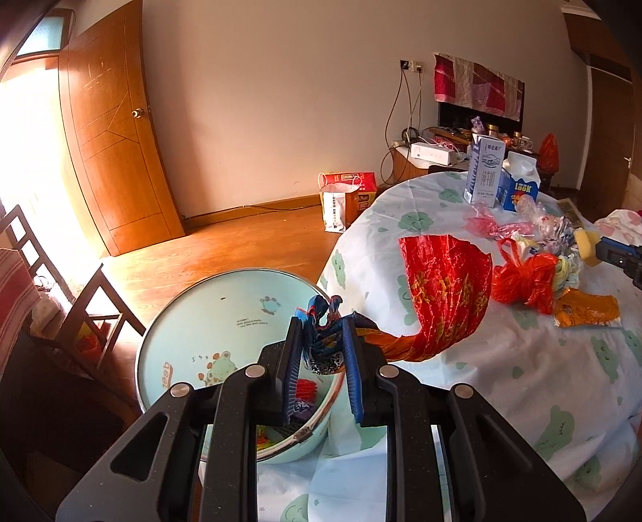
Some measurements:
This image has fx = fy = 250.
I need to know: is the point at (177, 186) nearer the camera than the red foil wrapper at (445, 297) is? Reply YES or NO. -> NO.
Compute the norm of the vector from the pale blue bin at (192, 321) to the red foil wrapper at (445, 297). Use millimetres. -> 286 millimetres.
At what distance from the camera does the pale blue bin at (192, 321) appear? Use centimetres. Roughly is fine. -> 28 centimetres.
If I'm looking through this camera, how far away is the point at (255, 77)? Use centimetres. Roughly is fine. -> 117 centimetres.
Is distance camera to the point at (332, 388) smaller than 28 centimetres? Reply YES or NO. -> YES.
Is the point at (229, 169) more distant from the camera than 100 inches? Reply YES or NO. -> NO.
